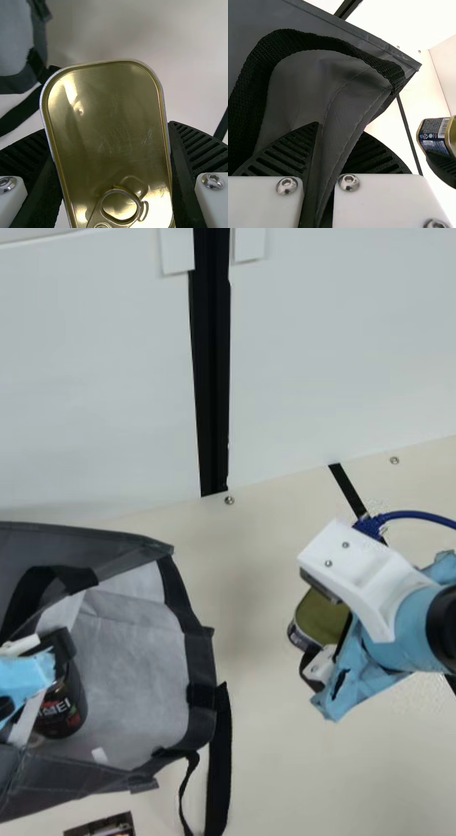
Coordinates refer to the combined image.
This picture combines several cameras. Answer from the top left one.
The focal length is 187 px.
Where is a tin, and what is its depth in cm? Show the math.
Location: (100, 109)
Endpoints: (51, 154), (168, 140)
Size in the image = √((168 - 51)² + (154 - 140)²) = 118 px
True size ≈ 5.4 cm
Distance from the camera = focal length · true size / size in the image = 187 · 5.4 / 118 = 8.6 cm
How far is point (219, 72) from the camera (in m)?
0.322
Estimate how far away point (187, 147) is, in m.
0.091
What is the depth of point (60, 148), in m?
0.084
